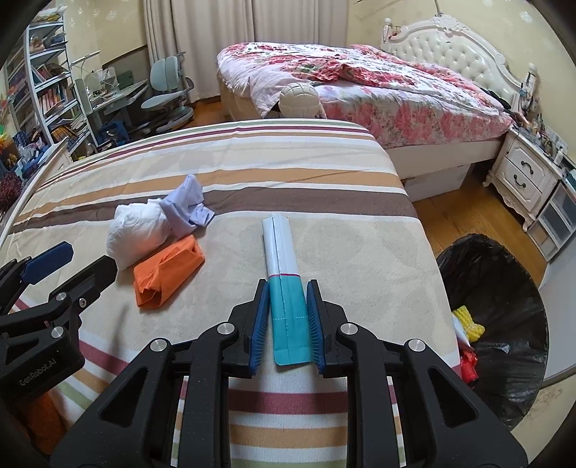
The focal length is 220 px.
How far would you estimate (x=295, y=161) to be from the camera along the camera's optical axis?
213 millimetres

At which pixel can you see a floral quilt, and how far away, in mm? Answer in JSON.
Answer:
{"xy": [360, 82], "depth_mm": 513}

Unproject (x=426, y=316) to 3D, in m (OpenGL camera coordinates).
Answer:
(0.086, -0.053, -0.112)

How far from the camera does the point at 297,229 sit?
0.512ft

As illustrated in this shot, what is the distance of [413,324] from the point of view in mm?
110

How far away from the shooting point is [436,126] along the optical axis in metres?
0.642

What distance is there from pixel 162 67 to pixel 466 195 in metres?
2.854

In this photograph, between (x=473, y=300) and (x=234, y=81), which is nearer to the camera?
(x=473, y=300)

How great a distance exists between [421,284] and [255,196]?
14.3 cm

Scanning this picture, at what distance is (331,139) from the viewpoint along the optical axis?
24.7cm

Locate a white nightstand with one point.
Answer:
(526, 176)

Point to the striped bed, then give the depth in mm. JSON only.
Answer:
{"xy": [251, 172], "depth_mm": 201}

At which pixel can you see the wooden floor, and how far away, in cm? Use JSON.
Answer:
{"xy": [468, 212], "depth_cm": 102.6}

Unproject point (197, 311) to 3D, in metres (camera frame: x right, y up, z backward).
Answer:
(-0.054, -0.047, -0.118)

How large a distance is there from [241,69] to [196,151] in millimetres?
779

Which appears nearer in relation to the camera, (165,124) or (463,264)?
(463,264)

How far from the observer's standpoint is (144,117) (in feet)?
6.447

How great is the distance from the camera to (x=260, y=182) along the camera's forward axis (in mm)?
191

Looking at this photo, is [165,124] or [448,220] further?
[165,124]

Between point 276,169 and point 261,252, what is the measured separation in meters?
0.093

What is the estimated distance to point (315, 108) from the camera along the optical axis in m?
0.429

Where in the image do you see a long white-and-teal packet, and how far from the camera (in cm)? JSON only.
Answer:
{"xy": [283, 266], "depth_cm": 12.3}

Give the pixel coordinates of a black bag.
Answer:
[503,323]
